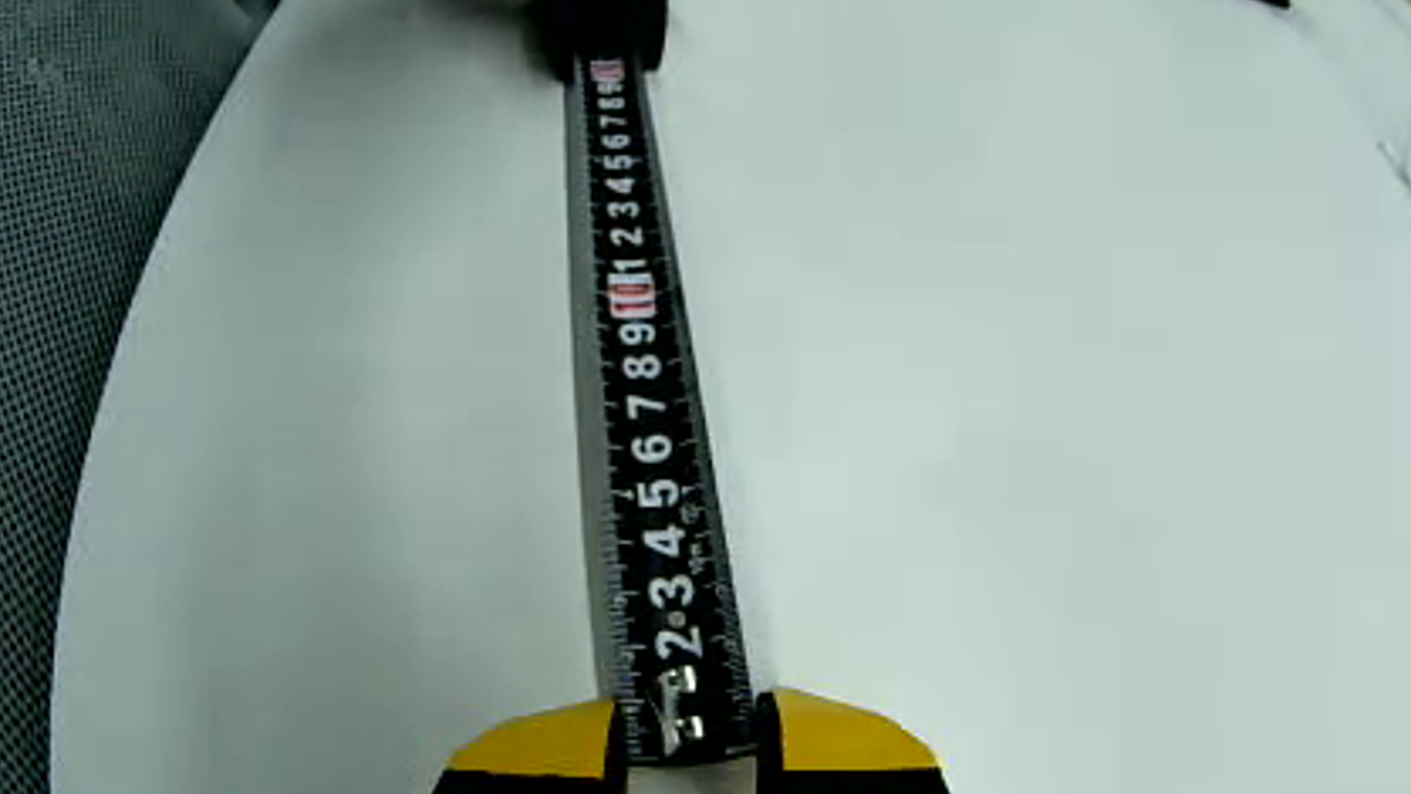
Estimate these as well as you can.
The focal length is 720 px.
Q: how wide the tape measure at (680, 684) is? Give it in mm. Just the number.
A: 25
